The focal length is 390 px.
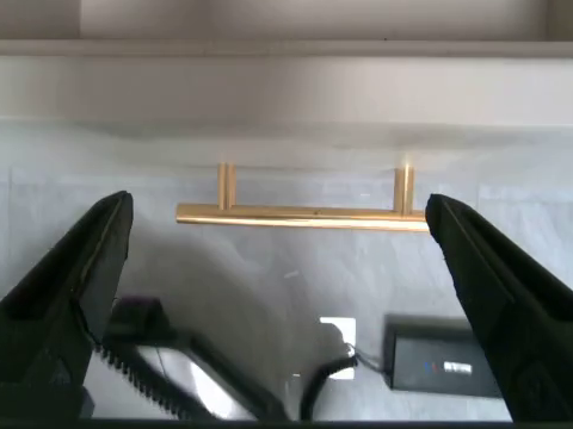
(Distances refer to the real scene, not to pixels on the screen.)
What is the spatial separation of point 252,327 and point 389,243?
10.20 inches

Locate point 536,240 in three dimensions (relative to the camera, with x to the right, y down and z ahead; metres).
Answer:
(0.402, 0.041, 0.660)

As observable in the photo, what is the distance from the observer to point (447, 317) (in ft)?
2.110

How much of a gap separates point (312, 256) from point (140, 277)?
28.3 centimetres

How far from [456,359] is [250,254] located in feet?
1.183

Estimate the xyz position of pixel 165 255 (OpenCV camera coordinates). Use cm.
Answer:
(-19.7, 6.7, 61.9)

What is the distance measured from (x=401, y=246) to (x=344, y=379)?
245mm

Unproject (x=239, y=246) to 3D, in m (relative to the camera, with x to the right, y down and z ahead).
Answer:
(-0.076, 0.050, 0.618)

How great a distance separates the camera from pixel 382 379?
65.8cm

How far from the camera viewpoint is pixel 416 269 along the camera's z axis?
24.75 inches

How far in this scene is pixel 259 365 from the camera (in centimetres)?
65.5

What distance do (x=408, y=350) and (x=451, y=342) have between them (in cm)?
6.6

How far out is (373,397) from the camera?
2.176 feet

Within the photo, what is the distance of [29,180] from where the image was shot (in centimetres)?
65.1

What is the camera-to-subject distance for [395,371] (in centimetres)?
63.2

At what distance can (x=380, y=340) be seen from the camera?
0.648 meters

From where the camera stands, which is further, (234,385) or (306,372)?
(306,372)

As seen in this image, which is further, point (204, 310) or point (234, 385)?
point (204, 310)

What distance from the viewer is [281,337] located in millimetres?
647

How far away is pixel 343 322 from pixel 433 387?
17.4 centimetres

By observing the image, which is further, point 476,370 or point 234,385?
point 476,370
